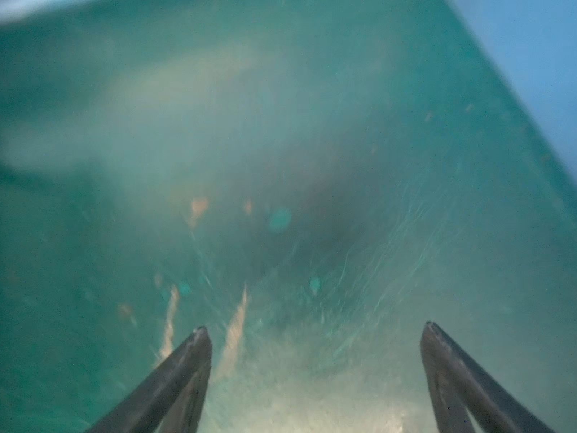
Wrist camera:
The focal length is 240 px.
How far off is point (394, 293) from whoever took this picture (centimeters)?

The depth is 17.2 centimeters.

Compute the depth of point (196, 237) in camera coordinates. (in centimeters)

The depth is 19.6 centimeters.

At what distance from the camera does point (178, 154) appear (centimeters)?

That's 21.5 centimeters.

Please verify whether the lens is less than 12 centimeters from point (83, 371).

No

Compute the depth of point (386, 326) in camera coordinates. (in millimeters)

That's 168 millimeters.

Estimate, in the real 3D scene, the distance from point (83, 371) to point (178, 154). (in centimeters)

I get 15.8 centimeters.

